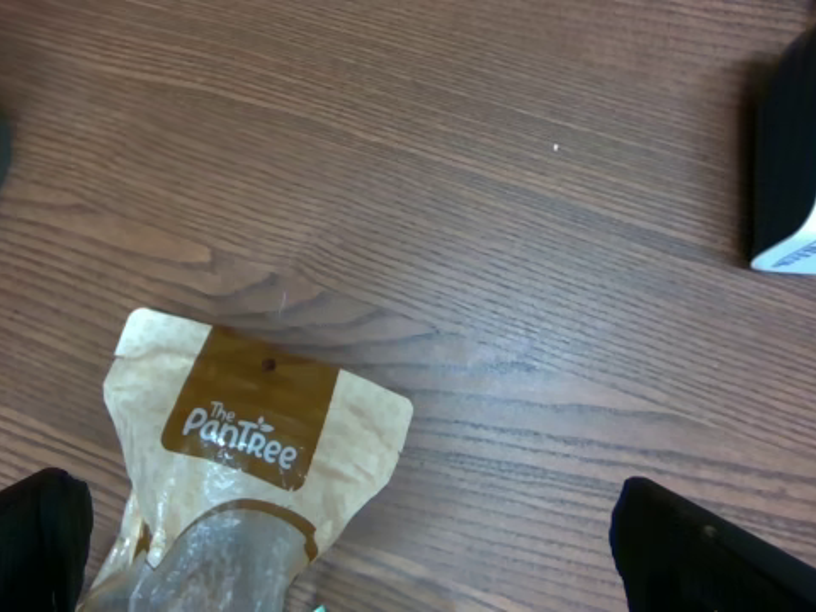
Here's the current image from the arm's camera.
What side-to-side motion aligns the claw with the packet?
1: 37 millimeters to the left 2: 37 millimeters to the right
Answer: 1
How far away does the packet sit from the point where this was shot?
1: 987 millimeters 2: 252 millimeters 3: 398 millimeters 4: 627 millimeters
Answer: 2
